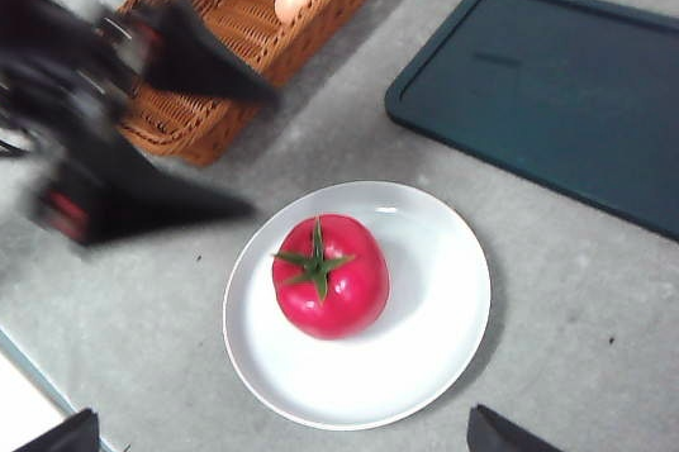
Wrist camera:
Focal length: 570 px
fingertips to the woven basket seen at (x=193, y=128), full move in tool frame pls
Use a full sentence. The hand-frame displacement from the fingertips to the woven basket is 7 cm left, 3 cm up and 37 cm forward.
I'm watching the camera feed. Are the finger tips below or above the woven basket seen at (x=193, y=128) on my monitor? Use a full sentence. In the image, the finger tips are below the woven basket seen at (x=193, y=128).
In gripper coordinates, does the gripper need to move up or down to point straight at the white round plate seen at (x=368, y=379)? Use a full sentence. To aim directly at the white round plate seen at (x=368, y=379), the end effector must shift, in its own frame, down.
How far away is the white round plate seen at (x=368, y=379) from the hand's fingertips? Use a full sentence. The Euclidean distance from the gripper fingertips to the white round plate is 26 cm.
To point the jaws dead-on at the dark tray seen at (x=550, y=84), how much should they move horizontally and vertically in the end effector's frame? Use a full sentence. To line the gripper up with the dark tray seen at (x=550, y=84) in its own frame, it should move 20 cm right and 6 cm up.
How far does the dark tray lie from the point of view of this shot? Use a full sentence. The dark tray is at a depth of 43 cm.
